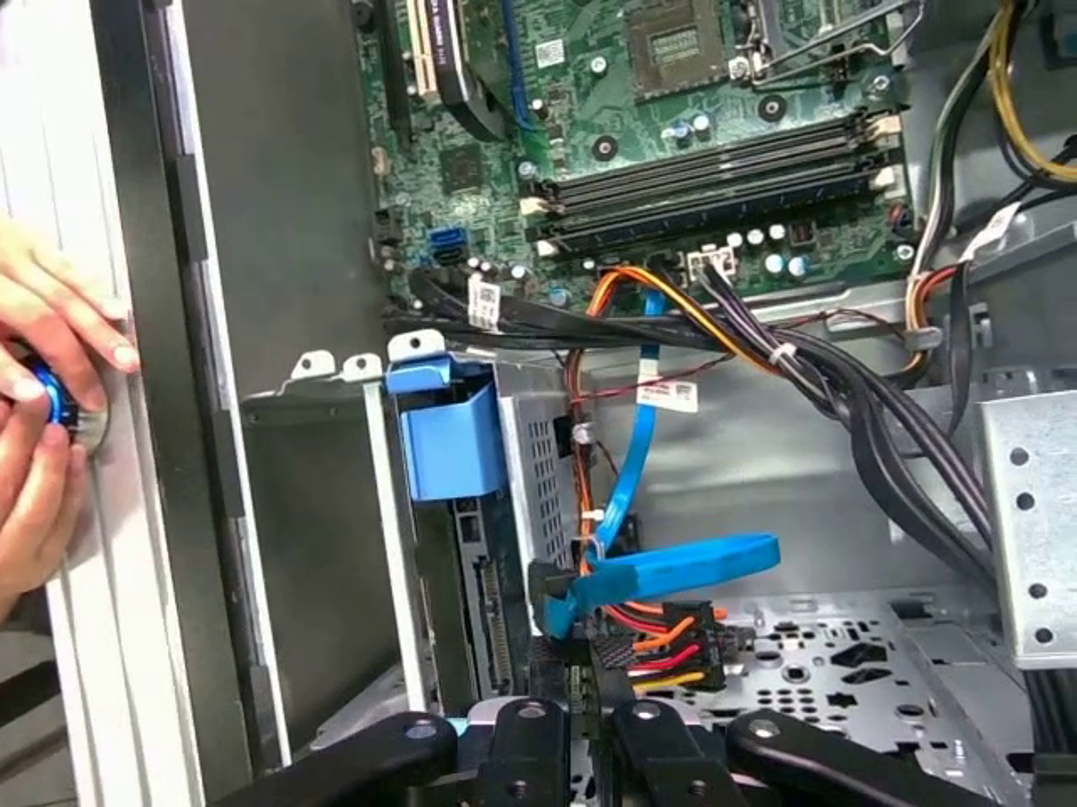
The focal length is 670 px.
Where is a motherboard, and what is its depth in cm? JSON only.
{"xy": [559, 142], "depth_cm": 32.0}
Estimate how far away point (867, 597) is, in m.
0.306
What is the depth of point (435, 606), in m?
0.197
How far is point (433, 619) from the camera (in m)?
0.198
